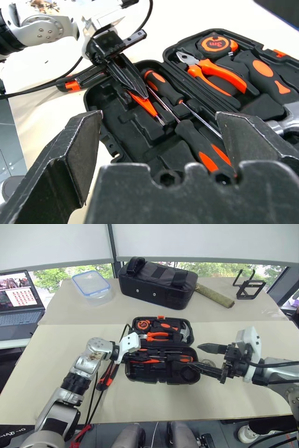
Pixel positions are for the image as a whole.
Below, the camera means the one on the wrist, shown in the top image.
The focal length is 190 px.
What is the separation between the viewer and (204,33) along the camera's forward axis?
1.126ft

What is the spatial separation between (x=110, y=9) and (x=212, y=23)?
0.938 feet

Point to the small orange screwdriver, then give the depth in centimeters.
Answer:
(145, 104), 25.5 centimeters

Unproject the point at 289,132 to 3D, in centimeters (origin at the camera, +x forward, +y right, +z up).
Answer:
(20.4, 15.7, -2.4)

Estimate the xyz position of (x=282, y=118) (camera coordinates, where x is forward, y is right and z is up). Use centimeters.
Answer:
(21.6, 16.0, -0.9)

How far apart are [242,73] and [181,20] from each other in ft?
0.817

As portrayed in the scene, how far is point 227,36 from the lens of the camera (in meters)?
0.329

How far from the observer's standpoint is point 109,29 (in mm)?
242

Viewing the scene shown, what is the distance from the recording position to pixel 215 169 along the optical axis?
186mm

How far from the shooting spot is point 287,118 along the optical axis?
0.211m

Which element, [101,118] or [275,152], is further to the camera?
[101,118]

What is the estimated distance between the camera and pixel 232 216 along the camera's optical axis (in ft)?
0.125

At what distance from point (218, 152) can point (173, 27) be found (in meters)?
0.331

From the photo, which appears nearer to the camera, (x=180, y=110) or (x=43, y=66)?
(x=180, y=110)

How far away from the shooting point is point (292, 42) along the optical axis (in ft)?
1.035

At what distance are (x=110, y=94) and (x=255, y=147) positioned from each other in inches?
10.12

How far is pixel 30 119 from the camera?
1.006 ft

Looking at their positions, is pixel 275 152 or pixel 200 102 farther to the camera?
pixel 200 102
